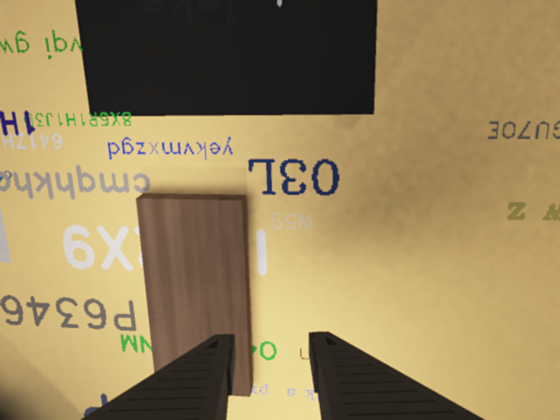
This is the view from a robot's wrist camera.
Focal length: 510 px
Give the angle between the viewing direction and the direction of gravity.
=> 19 deg.
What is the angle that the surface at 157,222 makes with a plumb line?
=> 90 deg.
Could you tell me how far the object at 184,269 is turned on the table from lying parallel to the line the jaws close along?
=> 90 deg.
